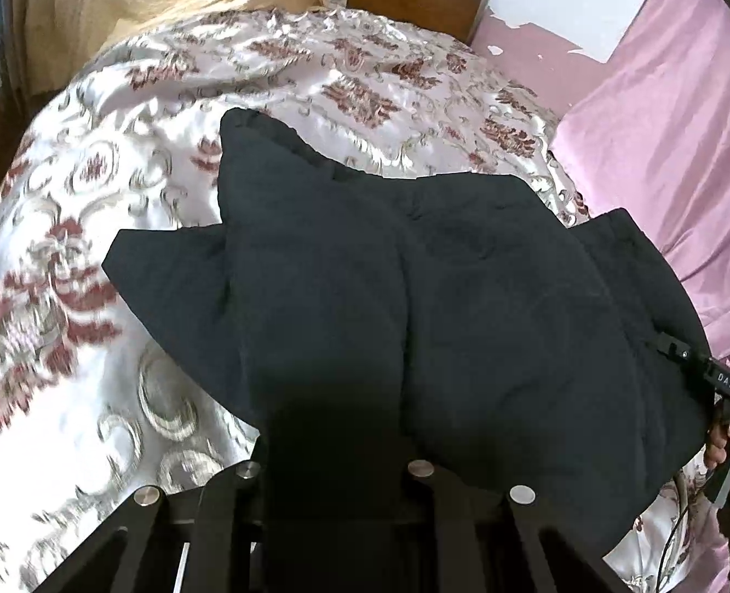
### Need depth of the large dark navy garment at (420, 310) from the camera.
14.7 cm

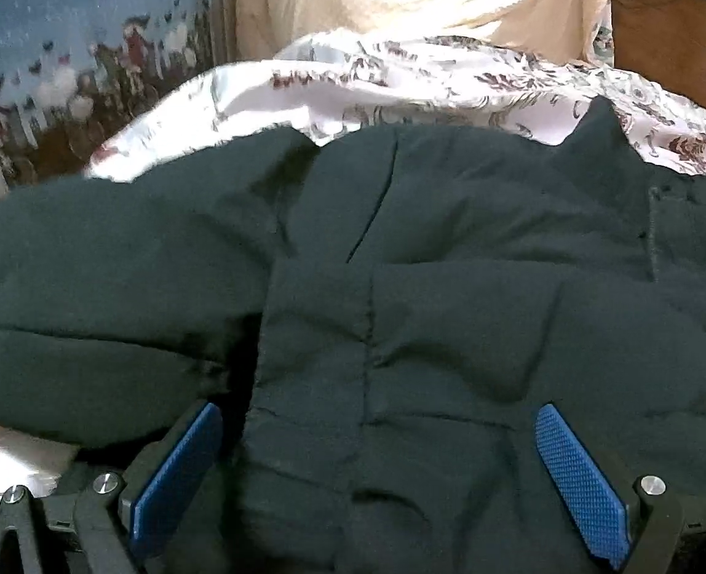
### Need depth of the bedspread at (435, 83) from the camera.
44.4 cm

